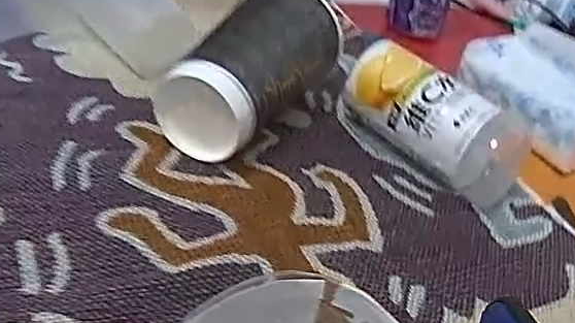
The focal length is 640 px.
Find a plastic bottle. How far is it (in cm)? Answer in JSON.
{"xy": [435, 118], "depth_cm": 39.9}
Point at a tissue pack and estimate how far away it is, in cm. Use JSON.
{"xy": [553, 97], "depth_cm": 47.1}
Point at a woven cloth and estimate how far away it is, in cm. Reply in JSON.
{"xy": [38, 252], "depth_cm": 31.3}
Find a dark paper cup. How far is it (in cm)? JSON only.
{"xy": [260, 76], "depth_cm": 38.7}
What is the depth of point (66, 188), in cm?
35.8
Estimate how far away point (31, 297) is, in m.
0.29
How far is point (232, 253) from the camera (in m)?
0.34
